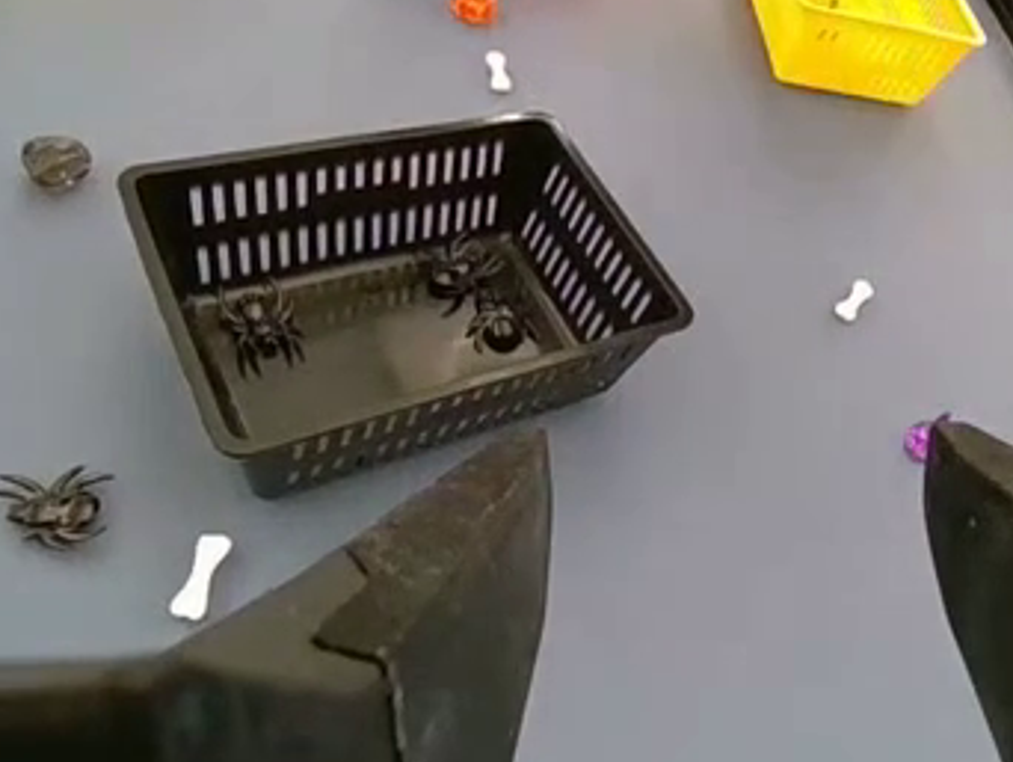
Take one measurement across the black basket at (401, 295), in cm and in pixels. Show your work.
Actual span: about 10.9 cm
Edge pixels: (369, 135), (465, 435)
Apparent span = sqrt((465 - 369)^2 + (435 - 135)^2) = 315 px
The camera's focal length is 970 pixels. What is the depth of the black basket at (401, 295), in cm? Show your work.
Depth = focal length * actual span / apparent span = 970 * 10.9 / 315 = 33.6 cm
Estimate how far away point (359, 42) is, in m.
0.458
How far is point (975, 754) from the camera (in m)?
0.312
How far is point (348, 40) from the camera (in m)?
0.457
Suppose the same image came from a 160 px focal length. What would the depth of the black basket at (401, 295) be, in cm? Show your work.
Depth = focal length * actual span / apparent span = 160 * 10.9 / 315 = 5.5 cm
